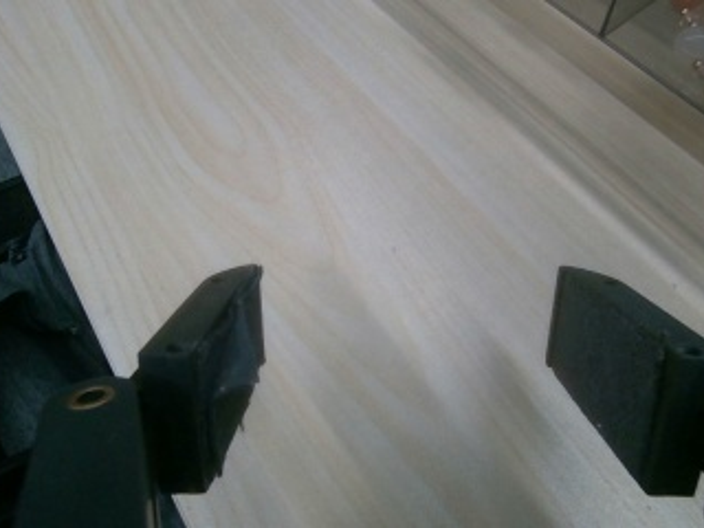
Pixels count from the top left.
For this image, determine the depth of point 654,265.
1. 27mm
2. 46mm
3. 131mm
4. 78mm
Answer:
3
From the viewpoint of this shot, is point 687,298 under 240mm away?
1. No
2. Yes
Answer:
2
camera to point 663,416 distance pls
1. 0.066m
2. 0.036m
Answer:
1
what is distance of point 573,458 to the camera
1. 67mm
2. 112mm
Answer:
2
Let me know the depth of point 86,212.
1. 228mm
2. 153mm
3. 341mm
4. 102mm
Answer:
2
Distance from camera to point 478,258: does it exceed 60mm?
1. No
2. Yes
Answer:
2
